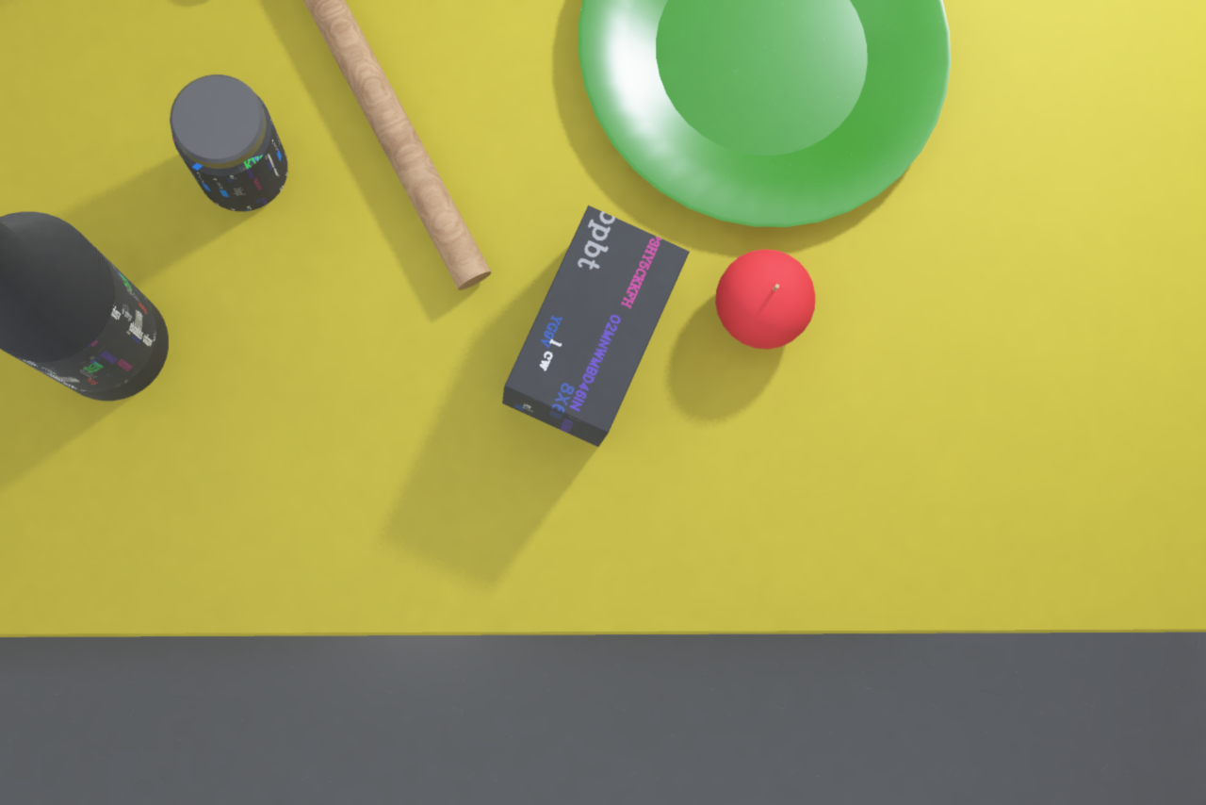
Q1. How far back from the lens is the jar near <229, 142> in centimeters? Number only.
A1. 90.7

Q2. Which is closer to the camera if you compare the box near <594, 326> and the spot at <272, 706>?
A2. box near <594, 326>

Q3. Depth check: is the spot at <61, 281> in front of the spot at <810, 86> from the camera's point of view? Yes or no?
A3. Yes.

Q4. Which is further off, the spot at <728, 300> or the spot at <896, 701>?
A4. spot at <896, 701>

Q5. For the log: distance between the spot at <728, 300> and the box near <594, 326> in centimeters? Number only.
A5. 9.7

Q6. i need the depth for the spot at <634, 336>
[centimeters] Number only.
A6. 94.2

